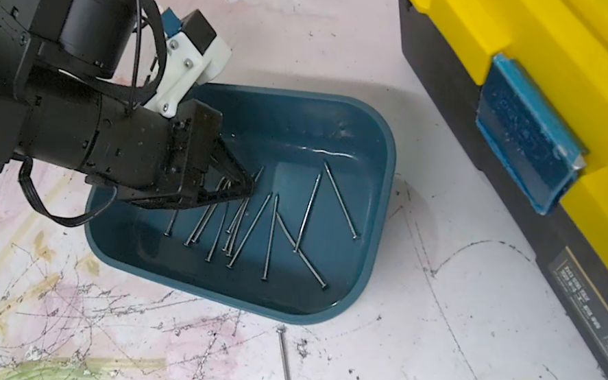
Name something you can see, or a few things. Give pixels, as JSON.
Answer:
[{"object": "teal storage box", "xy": [375, 201]}]

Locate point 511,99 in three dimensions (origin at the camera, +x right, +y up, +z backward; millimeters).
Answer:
(97, 40, -248)

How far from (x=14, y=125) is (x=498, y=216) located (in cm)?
33.8

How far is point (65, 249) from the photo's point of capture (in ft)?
1.445

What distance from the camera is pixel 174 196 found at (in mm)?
318

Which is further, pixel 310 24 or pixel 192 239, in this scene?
pixel 310 24

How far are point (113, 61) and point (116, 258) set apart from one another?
0.541 ft

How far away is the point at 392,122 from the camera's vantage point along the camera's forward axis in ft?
1.382

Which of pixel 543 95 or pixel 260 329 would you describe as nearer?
pixel 543 95

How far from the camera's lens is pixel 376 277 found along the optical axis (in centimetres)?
37.5

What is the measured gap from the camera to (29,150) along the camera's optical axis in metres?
0.253

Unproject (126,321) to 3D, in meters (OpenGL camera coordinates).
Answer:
(-0.165, -0.113, -0.400)

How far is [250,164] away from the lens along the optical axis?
430mm

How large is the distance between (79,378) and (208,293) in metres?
0.175

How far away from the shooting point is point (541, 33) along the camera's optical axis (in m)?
0.225

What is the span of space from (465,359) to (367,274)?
0.324ft

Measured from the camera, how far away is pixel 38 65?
24.7 centimetres

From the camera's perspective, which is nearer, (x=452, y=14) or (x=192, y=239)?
(x=452, y=14)
